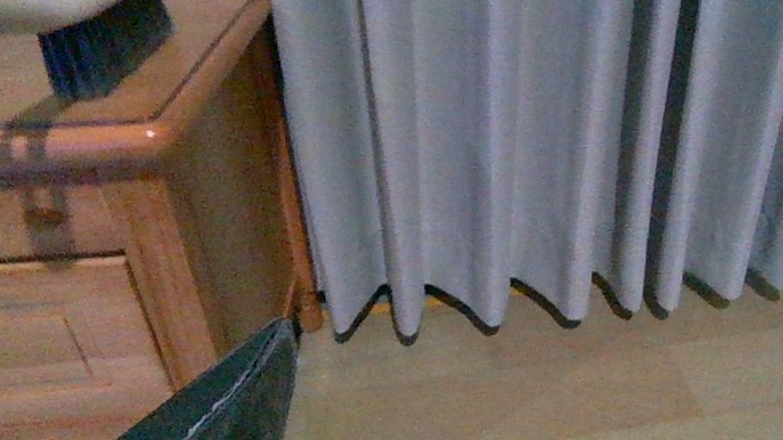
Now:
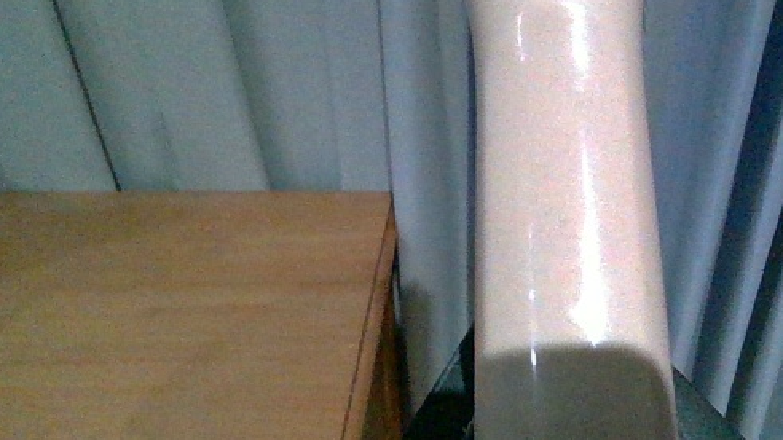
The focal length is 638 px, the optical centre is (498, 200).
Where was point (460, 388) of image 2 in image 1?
on the gripper
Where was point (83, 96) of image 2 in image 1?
out of view
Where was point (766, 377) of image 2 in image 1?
[688, 194]
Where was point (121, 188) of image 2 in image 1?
out of view
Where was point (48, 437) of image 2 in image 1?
out of view
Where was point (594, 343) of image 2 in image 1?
out of view
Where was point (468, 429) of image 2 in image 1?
on the gripper
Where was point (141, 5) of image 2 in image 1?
out of view
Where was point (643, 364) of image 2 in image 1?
on the gripper
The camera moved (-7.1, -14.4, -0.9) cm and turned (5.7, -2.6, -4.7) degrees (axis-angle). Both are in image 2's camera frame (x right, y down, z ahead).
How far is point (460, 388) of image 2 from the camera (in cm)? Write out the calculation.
Same point in image 1: it moves with the camera, so can't triangulate
Estimated depth ≈ 8.1 cm
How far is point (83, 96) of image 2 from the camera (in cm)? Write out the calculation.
Same point in image 1: out of view, so can't triangulate
Estimated depth ≈ 73.0 cm
